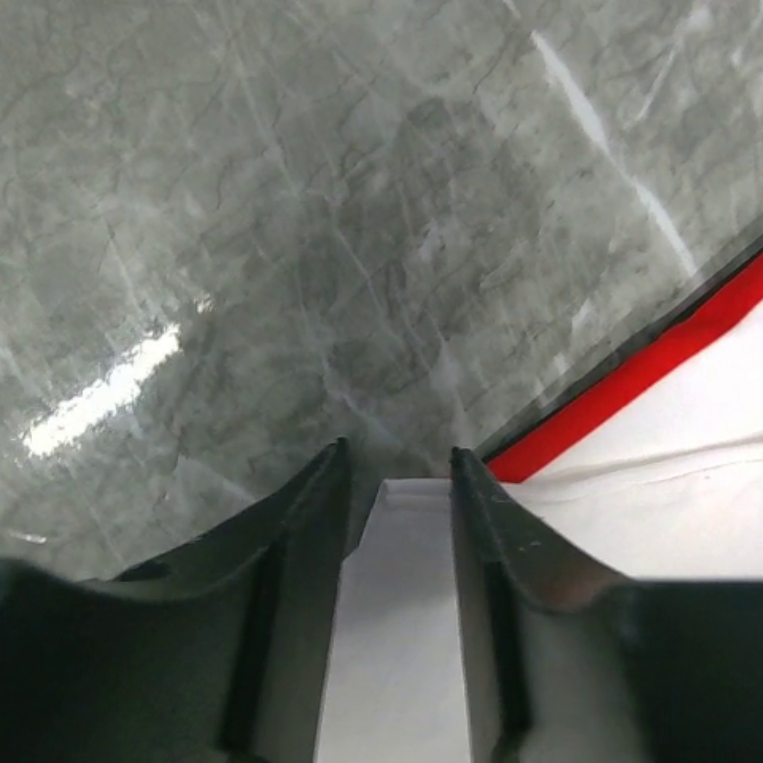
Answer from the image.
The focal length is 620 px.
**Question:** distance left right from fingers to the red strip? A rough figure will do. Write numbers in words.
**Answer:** right by three inches

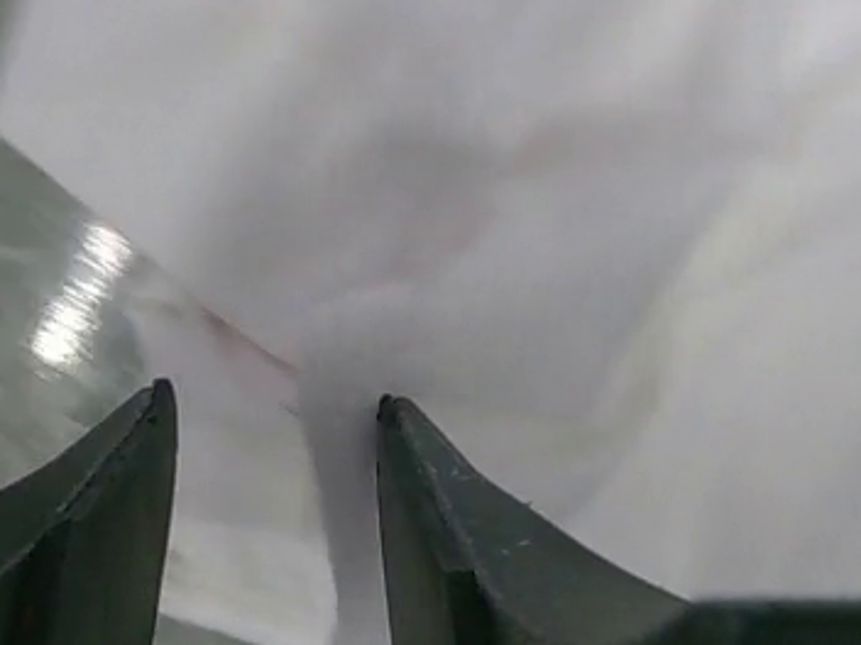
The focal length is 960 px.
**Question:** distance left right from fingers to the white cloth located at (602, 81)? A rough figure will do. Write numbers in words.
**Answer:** right by three inches

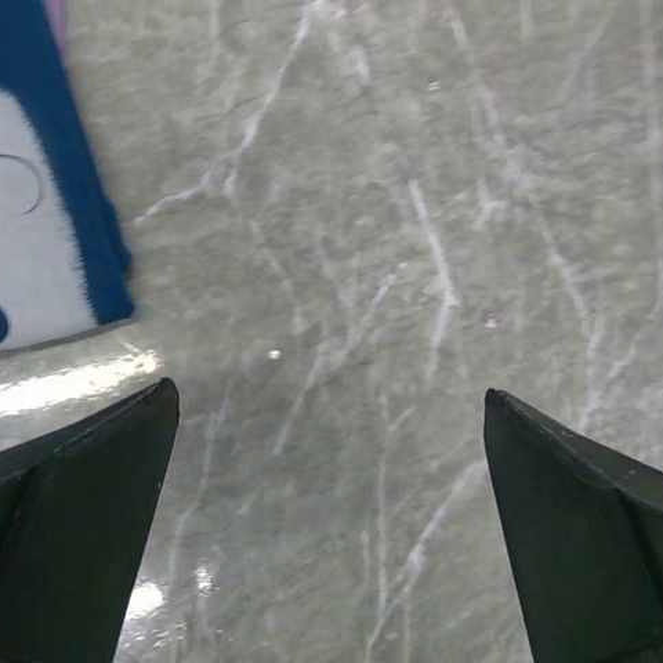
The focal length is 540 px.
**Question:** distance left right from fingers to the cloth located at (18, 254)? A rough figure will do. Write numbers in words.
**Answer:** left by seven inches

